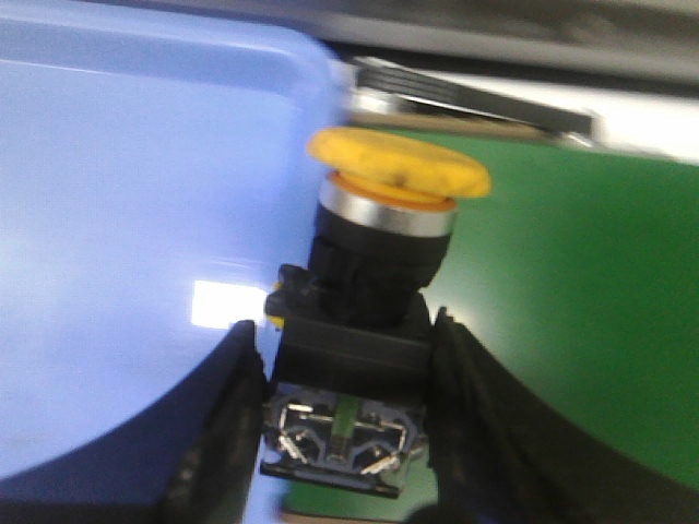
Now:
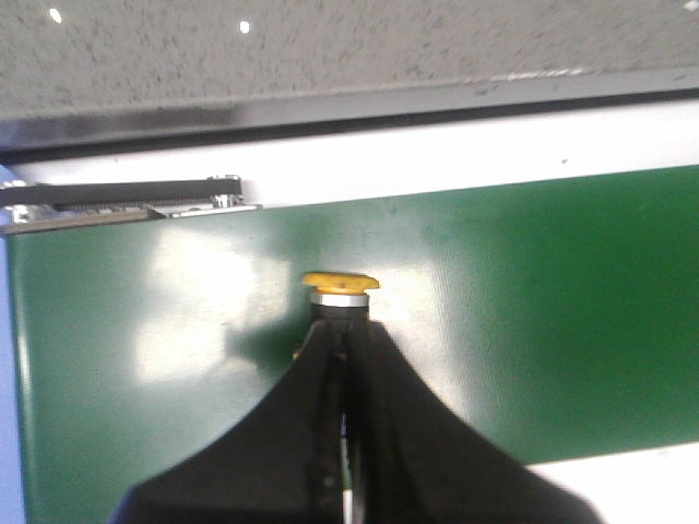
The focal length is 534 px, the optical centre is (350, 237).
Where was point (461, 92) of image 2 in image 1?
out of view
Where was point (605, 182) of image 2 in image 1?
out of view
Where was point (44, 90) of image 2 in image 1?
out of view
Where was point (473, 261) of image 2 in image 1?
out of view
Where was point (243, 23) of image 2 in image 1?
out of view
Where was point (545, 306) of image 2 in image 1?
out of view
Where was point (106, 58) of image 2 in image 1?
out of view
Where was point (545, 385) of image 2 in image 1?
out of view
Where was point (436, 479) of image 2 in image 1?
on the gripper
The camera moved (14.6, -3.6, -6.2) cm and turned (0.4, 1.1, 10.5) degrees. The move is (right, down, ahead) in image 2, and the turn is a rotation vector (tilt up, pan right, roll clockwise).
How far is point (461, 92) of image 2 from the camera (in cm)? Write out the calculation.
In image 1: out of view, so can't triangulate
Estimated depth ~ 27.4 cm
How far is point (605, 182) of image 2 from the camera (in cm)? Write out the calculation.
In image 1: out of view, so can't triangulate
Estimated depth ~ 29.0 cm
